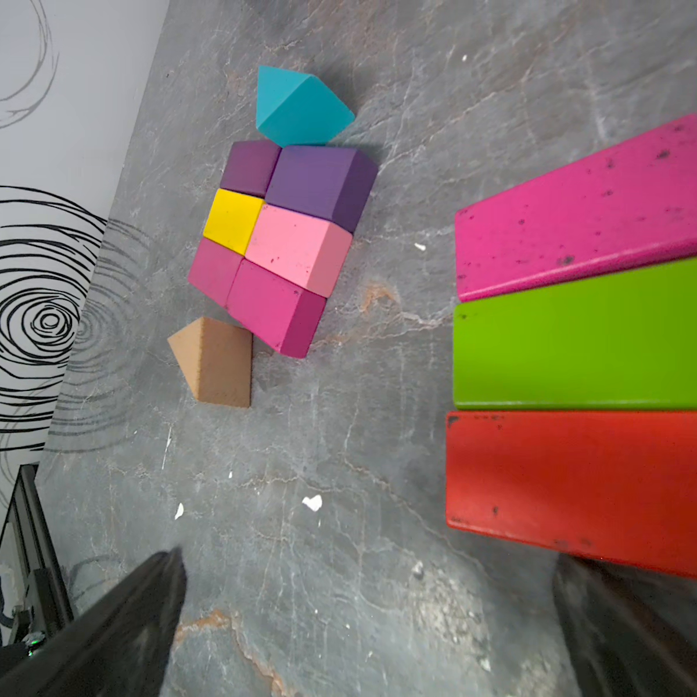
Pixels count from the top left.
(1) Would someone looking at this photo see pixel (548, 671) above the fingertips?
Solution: no
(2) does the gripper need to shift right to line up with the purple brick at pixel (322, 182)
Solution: no
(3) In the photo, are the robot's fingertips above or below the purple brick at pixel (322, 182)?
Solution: below
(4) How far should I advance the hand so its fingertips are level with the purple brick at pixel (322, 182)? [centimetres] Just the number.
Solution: 12.3
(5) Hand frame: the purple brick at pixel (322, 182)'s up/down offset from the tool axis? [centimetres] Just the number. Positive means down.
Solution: -7.1
